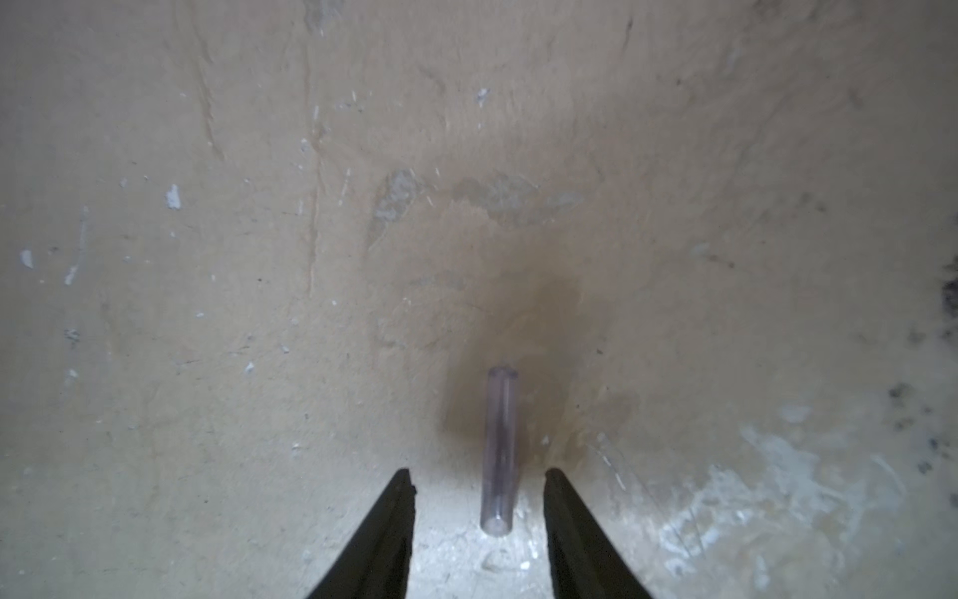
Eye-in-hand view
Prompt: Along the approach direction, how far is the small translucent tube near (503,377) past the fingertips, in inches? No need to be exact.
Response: About 1 in.

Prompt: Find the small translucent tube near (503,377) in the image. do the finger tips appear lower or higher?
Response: Lower.

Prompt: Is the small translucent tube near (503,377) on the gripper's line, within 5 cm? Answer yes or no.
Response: Yes.

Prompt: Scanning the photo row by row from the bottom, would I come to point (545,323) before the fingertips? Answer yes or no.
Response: No.

